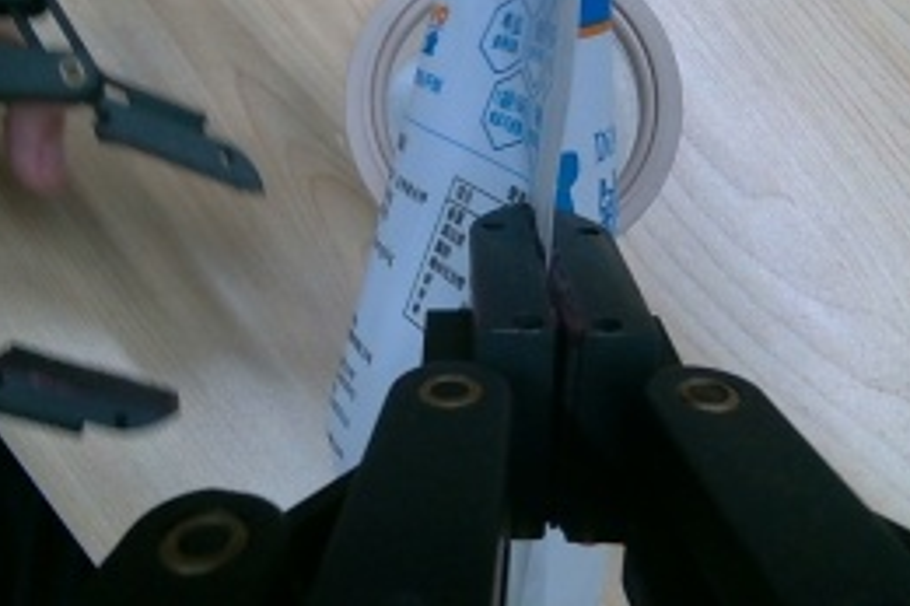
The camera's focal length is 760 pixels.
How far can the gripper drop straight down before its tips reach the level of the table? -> Approx. 6.0 inches
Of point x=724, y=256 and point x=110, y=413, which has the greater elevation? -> Point x=110, y=413
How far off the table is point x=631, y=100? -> Approx. 3.5 inches
